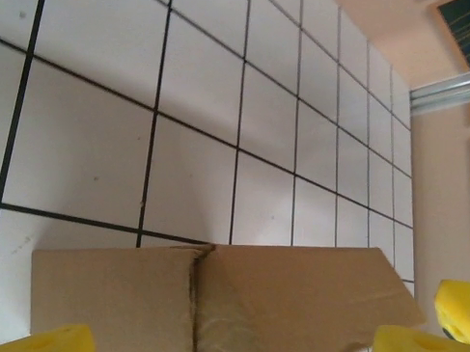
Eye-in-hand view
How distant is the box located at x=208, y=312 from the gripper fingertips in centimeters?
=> 3.8
